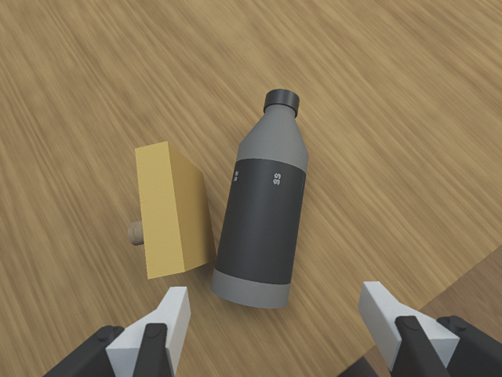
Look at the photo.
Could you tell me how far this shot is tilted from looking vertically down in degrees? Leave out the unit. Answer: 13
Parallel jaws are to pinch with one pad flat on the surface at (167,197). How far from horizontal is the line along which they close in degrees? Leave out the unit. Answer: 90
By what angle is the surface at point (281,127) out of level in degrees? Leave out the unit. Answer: 29
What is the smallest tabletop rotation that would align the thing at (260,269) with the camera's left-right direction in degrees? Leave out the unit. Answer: 80
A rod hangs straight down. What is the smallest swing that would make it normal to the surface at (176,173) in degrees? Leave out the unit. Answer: 90
